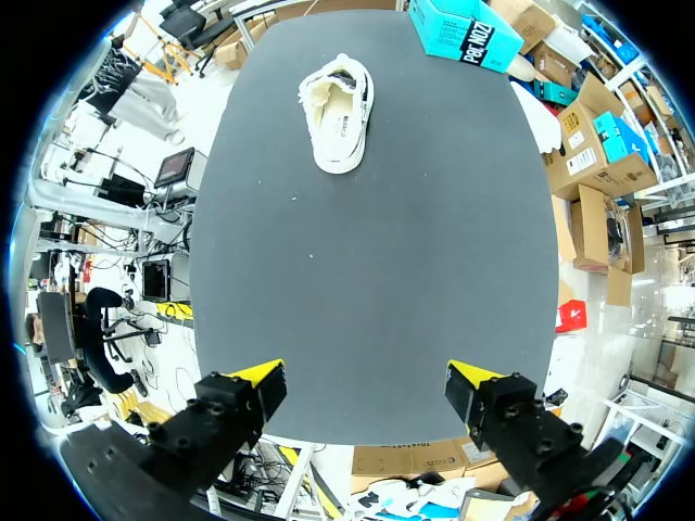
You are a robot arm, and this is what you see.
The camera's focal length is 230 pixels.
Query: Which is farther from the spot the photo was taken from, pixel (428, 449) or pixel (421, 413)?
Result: pixel (428, 449)
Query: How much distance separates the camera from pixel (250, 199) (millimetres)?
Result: 334
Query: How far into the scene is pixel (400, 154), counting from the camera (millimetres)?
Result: 329
